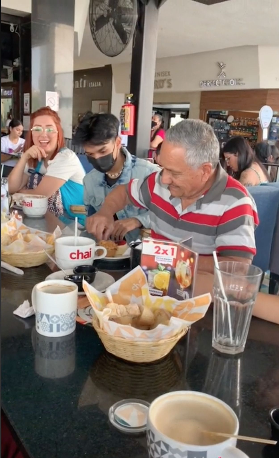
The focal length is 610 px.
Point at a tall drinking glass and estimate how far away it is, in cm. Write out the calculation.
Location: (235, 305)
Endpoints: (227, 352), (239, 263)
Size in pixels = √((239 - 227)² + (352 - 263)²) = 90 px
Physical size ≈ 16.9 cm
Distance = focal length · physical size / size in pixels = 610 · 16.9 / 90 = 114.5 cm
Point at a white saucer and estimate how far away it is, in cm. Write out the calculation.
Location: (96, 283)
Endpoints: (48, 275), (113, 282)
Size in pixels = √((113 - 48)² + (282 - 275)²) = 65 px
Physical size ≈ 14.7 cm
Distance = focal length · physical size / size in pixels = 610 · 14.7 / 65 = 138.0 cm
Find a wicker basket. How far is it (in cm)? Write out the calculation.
Location: (136, 346)
Endpoints: (102, 341), (169, 350)
Size in pixels = √((169 - 102)² + (350 - 341)²) = 68 px
Physical size ≈ 11.8 cm
Distance = focal length · physical size / size in pixels = 610 · 11.8 / 68 = 105.9 cm
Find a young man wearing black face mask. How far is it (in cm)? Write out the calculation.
Location: (110, 172)
Endpoints: (91, 113), (132, 240)
Size in pixels = √((132 - 91)² + (240 - 113)²) = 133 px
Physical size ≈ 48.7 cm
Distance = focal length · physical size / size in pixels = 610 · 48.7 / 133 = 223.4 cm
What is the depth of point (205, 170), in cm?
158.5
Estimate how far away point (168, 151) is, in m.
1.572
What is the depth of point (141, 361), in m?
1.058
